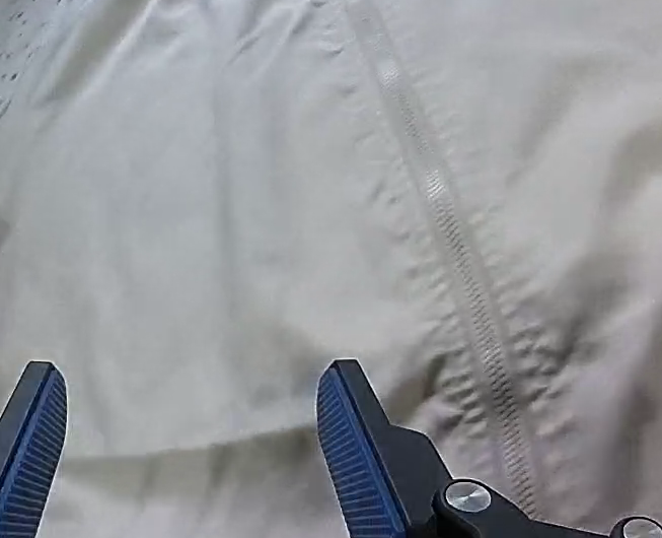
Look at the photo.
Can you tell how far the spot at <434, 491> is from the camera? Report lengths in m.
0.087 m
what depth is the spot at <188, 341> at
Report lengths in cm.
25.1 cm
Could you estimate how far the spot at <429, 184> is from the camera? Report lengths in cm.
22.7 cm
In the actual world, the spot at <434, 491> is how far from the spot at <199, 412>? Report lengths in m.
0.161 m
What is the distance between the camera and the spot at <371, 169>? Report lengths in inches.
9.5 in
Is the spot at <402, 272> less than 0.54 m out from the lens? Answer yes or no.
yes
